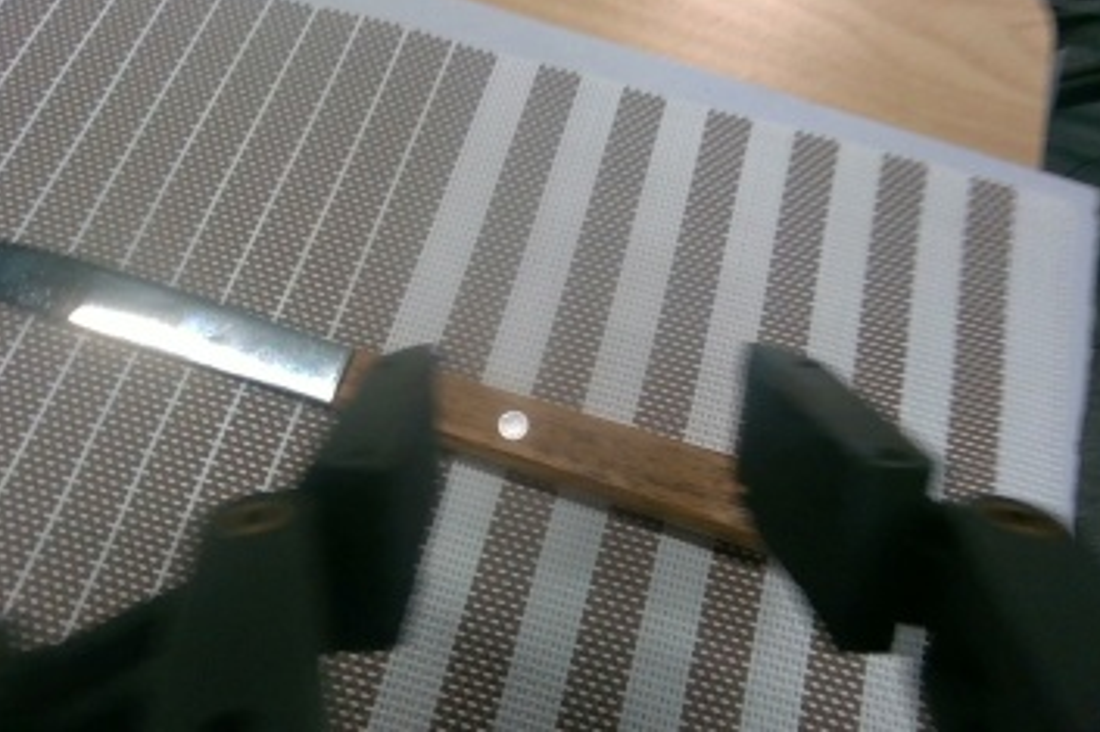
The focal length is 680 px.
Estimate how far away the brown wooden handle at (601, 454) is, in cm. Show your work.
Actual span ≈ 1.4 cm
Edge pixels: (590, 493), (612, 422)
Span in the image = sqrt((612 - 590)^2 + (493 - 422)^2) = 74 px
Depth = focal length * actual span / span in the image = 680 * 1.4 / 74 = 12.9 cm
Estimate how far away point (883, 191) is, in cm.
16.6
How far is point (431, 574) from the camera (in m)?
0.134
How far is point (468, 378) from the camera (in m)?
0.147
